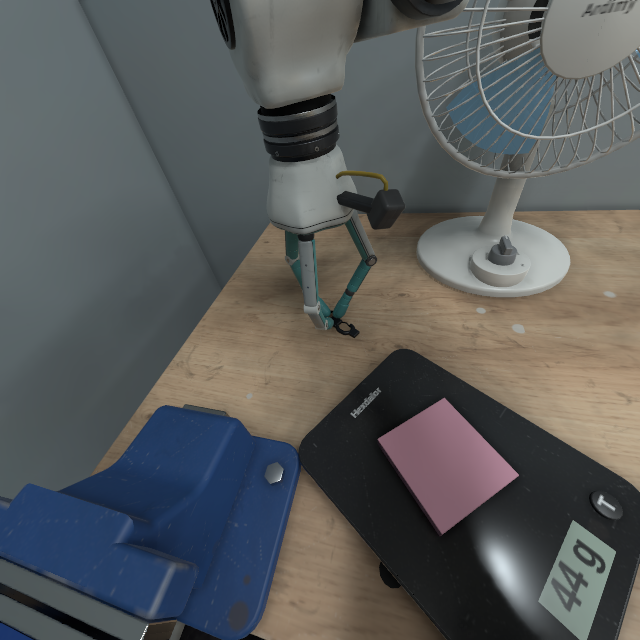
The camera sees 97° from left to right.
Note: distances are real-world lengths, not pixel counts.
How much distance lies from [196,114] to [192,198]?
0.605ft

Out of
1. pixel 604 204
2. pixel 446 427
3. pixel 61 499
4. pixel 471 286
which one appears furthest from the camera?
pixel 604 204

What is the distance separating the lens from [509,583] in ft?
0.593

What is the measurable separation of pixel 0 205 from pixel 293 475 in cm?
53.1

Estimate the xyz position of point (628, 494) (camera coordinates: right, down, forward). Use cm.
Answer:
(22.5, 12.7, 20.4)

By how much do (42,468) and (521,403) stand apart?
2.295 ft

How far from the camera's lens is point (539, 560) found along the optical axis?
0.186 m

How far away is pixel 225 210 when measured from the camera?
67.6cm

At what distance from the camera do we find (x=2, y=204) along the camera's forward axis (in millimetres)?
388

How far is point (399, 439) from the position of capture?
9.51 inches

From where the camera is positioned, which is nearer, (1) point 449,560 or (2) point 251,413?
(1) point 449,560

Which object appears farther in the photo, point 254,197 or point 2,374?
point 254,197

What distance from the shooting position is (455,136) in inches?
18.46

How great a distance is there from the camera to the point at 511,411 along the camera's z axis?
25.6 centimetres

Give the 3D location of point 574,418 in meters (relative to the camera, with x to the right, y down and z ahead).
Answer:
(0.238, 0.092, 0.261)

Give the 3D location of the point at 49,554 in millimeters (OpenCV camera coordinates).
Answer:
(-129, 111, 133)

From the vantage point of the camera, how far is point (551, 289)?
0.377m

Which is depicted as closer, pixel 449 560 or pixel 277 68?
pixel 277 68

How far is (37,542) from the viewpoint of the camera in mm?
137

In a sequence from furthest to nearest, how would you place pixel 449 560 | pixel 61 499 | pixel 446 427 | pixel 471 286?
pixel 471 286
pixel 446 427
pixel 449 560
pixel 61 499

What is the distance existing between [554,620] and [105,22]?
0.894m

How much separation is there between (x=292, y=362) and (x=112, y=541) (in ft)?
0.758

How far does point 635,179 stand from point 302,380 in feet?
2.052
